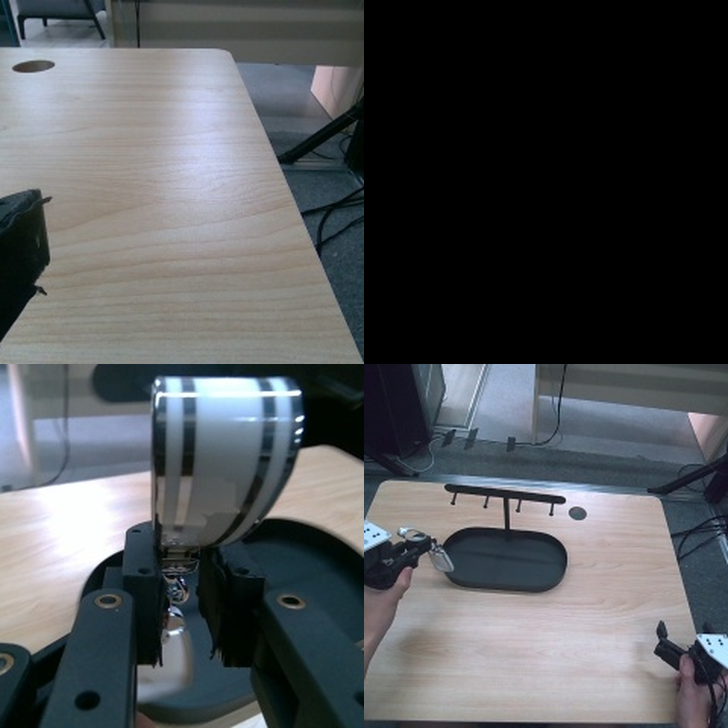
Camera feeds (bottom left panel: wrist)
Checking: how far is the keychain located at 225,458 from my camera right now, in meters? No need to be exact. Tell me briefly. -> Relative to the camera, the keychain located at 225,458 sits at a depth of 0.06 m.
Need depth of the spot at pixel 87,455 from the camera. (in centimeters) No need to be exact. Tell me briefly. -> The camera sees the spot at pixel 87,455 at a depth of 179 cm.
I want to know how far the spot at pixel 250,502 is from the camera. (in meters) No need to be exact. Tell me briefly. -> From where the picture was taken, the spot at pixel 250,502 is about 0.07 m away.
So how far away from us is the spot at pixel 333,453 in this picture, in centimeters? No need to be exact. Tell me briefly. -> In camera coordinates, the spot at pixel 333,453 has a depth of 65 cm.
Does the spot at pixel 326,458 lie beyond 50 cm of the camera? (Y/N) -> Y
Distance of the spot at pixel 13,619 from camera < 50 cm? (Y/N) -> Y
